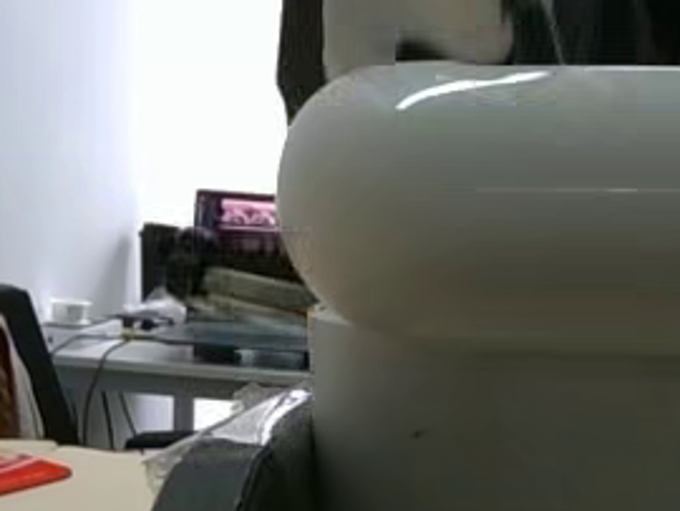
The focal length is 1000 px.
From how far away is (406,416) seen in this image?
8.6cm

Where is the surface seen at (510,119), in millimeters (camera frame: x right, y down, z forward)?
(13, -10, 75)

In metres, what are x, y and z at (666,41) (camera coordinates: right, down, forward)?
(0.057, -0.038, 0.173)

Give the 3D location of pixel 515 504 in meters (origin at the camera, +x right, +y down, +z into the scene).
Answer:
(0.015, 0.022, 0.084)

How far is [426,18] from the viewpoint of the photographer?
0.442 ft

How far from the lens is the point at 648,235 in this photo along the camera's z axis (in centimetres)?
7.1

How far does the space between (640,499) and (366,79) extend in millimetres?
42

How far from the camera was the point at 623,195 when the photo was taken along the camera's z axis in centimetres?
7.2

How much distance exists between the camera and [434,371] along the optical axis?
8.4 cm

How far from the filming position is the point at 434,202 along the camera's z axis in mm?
74

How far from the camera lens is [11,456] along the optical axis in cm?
78.1

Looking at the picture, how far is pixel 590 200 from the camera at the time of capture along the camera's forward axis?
7.2 centimetres

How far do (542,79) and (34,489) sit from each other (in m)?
0.700

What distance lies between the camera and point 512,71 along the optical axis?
0.080 metres
